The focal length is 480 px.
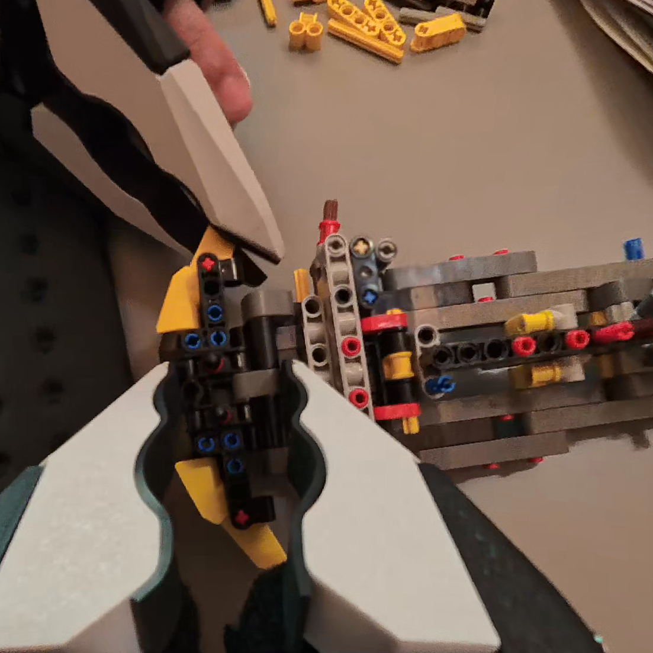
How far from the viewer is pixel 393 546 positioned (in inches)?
2.92

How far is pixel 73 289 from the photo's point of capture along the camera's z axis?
174mm

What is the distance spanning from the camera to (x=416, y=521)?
80 millimetres

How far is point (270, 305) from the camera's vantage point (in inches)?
6.04

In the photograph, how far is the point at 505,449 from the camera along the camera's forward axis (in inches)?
6.71

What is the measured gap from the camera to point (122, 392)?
166 millimetres

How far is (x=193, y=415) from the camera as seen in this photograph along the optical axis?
14.1 cm

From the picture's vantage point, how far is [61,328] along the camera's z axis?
167mm

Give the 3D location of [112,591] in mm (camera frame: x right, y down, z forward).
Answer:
(-31, 38, 59)

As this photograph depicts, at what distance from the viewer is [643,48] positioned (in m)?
0.258

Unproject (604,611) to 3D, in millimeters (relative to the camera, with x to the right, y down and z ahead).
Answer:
(93, 99, 167)
